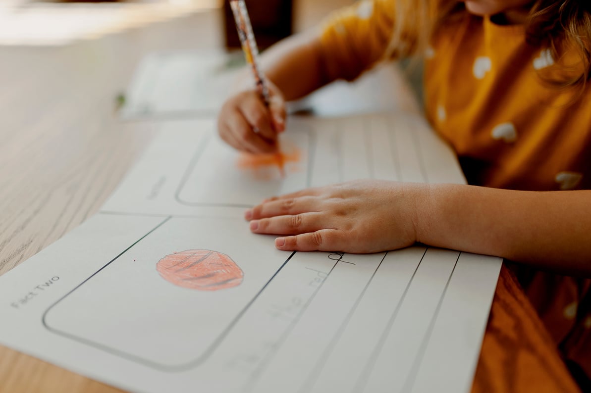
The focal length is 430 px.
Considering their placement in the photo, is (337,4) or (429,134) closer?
(429,134)

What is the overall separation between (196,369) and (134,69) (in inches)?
28.2

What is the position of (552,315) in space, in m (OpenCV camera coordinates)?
(0.32, 0.15, 0.54)

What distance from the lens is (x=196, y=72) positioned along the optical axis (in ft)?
2.75

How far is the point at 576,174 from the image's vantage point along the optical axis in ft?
1.72

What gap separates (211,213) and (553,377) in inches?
12.8

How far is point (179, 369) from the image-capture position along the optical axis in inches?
10.8

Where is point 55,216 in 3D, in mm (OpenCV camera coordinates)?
(-248, 20, 448)

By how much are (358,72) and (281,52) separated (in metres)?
0.14

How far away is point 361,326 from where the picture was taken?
0.99 ft

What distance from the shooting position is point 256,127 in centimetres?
54

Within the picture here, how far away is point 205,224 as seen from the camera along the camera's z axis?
429 mm

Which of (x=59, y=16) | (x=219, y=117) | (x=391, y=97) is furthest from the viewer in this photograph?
(x=59, y=16)

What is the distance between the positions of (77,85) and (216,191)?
1.46 ft

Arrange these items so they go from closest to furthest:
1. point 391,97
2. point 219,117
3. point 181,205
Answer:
point 181,205 → point 219,117 → point 391,97

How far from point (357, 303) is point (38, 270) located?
264 millimetres

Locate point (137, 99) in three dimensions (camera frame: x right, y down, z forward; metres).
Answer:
(-0.26, -0.16, 0.72)

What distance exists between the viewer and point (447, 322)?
0.31m

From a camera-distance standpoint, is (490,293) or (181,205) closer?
(490,293)

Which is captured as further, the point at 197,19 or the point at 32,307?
the point at 197,19

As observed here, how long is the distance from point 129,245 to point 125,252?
0.01 meters

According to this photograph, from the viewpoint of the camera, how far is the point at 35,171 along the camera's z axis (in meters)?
0.53

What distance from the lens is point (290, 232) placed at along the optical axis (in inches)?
16.2
